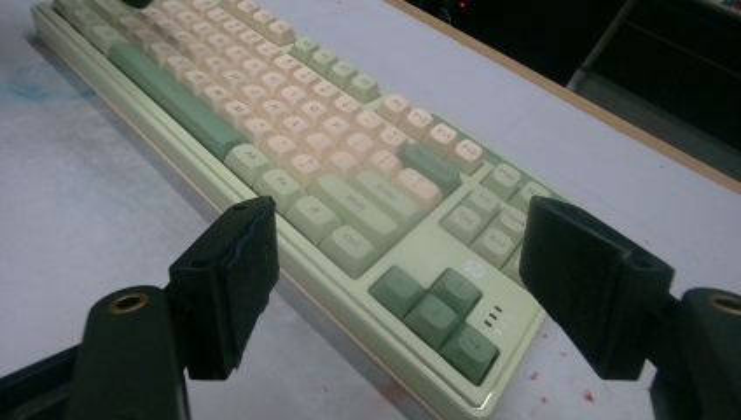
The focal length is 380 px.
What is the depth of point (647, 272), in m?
0.07
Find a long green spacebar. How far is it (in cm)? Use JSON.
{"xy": [180, 104], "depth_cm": 20.9}
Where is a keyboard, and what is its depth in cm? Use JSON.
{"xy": [271, 119], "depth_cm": 22.1}
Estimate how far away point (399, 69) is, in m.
0.37
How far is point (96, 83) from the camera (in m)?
0.23
